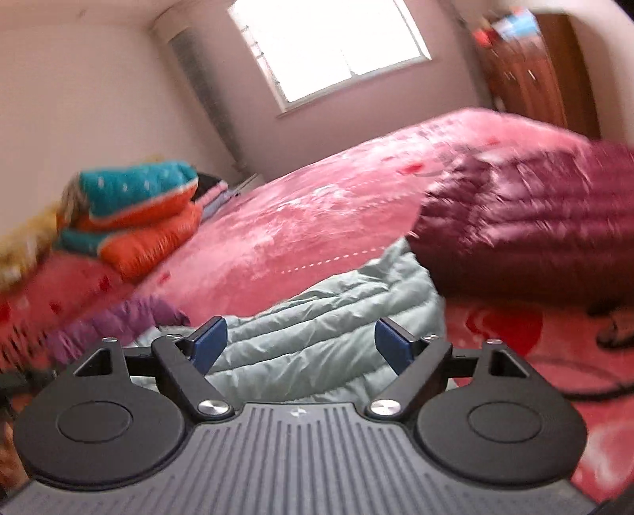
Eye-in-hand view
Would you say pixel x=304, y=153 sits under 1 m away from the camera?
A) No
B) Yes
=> A) No
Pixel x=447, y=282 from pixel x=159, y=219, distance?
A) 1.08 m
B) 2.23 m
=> A) 1.08 m
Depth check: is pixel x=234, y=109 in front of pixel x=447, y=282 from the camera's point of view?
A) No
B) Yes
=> A) No
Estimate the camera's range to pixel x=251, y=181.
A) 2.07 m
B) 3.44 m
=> A) 2.07 m
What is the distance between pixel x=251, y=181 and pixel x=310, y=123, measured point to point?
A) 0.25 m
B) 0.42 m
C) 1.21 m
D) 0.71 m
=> D) 0.71 m
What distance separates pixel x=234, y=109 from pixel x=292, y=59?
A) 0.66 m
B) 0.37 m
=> A) 0.66 m
